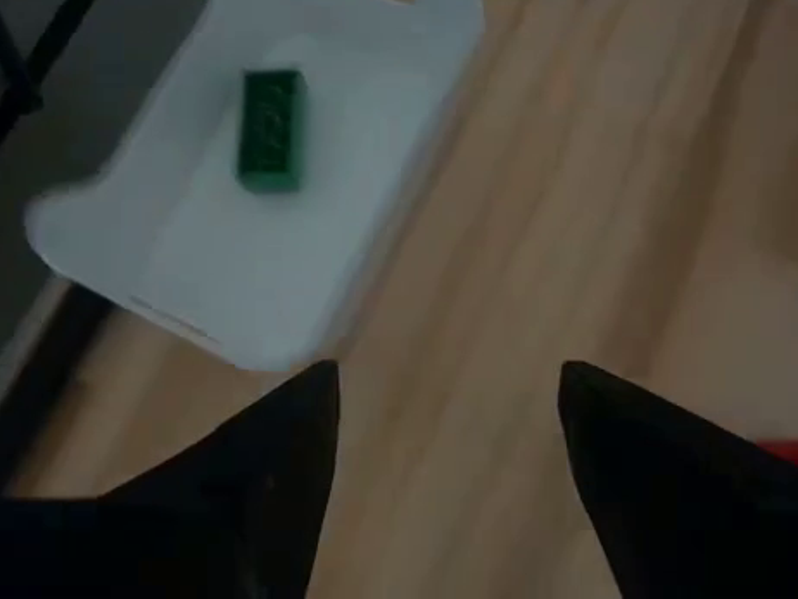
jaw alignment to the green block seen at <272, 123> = 0.08 metres to the left; 0.04 metres up.
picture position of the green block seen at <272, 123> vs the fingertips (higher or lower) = Higher.
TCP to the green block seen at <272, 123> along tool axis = 0.21 metres.
